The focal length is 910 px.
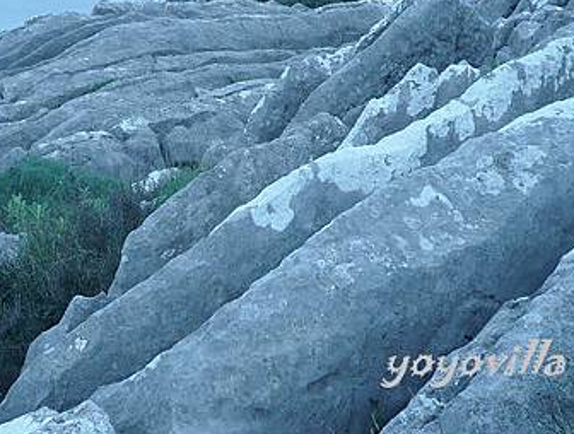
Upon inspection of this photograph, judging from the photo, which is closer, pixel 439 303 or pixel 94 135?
pixel 439 303

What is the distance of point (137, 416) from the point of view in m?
5.55

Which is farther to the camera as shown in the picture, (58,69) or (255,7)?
(255,7)

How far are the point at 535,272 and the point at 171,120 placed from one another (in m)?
15.7

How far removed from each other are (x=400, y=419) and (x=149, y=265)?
3688 millimetres

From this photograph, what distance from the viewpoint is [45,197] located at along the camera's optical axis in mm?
15403

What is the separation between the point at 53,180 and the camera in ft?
53.2

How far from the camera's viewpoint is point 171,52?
27136mm

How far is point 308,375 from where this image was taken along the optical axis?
5630 mm

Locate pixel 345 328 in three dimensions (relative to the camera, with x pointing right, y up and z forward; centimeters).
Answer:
(37, -70, 580)

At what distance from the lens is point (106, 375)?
21.7 feet

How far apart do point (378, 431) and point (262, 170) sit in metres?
4.06

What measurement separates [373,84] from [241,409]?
845 centimetres

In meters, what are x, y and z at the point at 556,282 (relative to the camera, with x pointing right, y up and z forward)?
(1.66, -0.40, 5.75)

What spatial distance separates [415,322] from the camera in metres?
5.99

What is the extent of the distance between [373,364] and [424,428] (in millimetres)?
909

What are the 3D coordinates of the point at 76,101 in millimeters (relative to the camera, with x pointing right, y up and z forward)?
(-5482, 2991, 23357)

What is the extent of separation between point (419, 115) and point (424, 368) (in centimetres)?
529

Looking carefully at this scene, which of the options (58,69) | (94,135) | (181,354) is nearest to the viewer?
(181,354)

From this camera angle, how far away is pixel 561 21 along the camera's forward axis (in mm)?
15059

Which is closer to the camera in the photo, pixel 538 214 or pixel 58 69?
pixel 538 214

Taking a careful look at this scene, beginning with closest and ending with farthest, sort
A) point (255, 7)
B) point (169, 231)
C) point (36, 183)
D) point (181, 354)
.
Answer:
1. point (181, 354)
2. point (169, 231)
3. point (36, 183)
4. point (255, 7)

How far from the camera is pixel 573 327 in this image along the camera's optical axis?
5.32 m
